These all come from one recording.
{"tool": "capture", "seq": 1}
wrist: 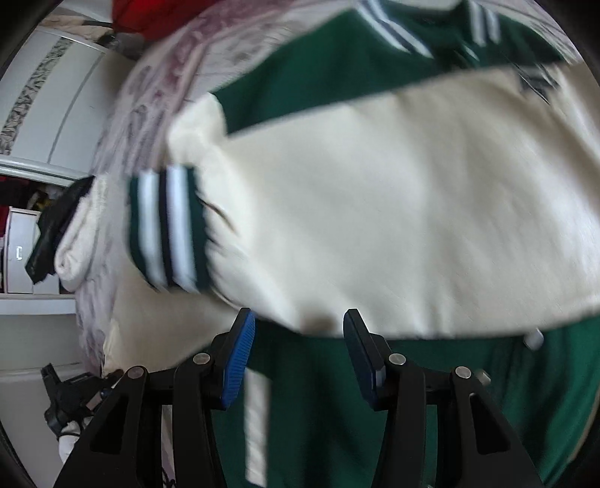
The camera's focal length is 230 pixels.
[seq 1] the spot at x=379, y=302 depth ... 5.7 inches
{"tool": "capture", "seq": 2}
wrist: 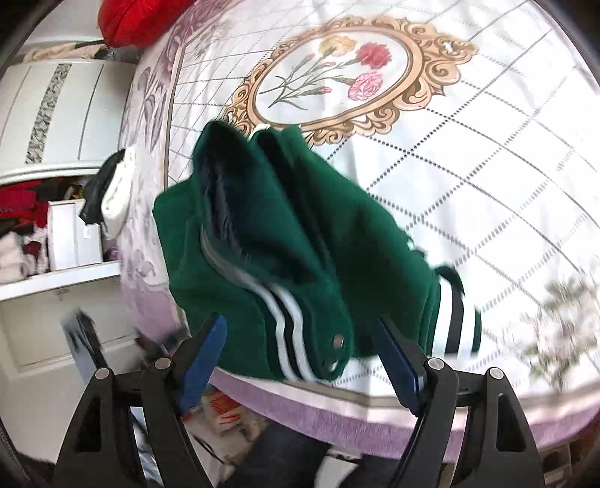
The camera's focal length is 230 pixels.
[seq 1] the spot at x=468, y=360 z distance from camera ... 4.6 inches
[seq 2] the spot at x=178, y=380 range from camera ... 2.5 inches
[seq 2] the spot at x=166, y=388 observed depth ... 2.3 inches
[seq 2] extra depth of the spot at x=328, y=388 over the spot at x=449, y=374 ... 7.5 inches
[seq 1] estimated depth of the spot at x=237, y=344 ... 3.5 inches
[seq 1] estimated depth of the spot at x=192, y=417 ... 1.9 inches
